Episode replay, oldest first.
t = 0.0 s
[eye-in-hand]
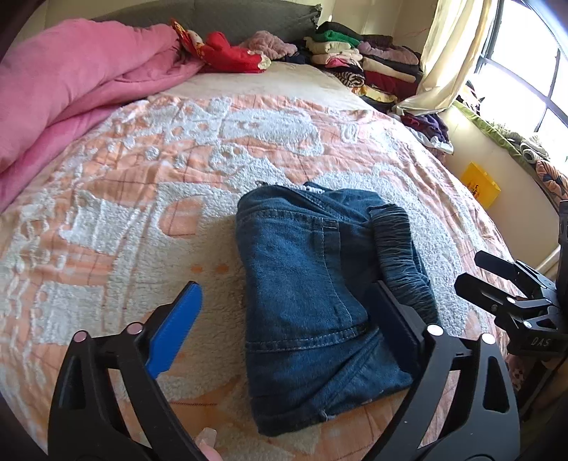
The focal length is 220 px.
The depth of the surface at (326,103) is 23.9 inches.
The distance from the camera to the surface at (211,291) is 6.6 inches.
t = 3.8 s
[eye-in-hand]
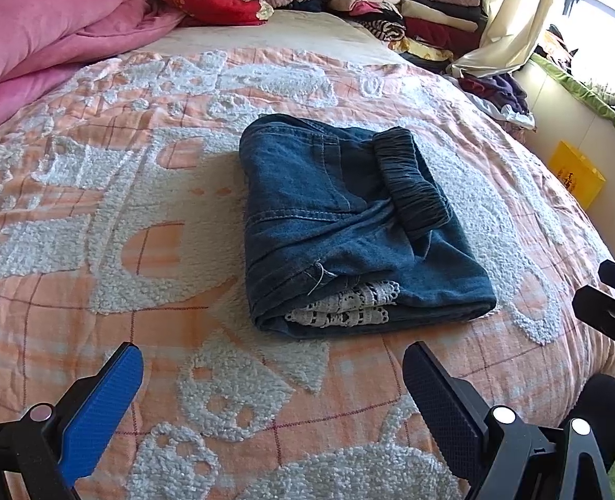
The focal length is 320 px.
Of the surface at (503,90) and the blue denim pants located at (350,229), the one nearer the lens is the blue denim pants located at (350,229).
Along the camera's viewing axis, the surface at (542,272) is 11.2 inches out.
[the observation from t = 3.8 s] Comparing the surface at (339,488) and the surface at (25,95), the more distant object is the surface at (25,95).
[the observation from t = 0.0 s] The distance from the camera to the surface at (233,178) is 10.2 inches.
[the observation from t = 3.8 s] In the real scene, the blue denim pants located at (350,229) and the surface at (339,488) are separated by 6.0 inches, point to point.
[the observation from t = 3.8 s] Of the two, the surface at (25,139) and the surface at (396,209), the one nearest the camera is the surface at (396,209).
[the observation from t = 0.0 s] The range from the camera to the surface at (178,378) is 4.5 inches.
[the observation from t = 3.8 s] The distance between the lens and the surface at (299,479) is 5.7 inches.
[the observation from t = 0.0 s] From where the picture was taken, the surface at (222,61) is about 26.9 inches away.
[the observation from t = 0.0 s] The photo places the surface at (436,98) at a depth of 43.8 inches.
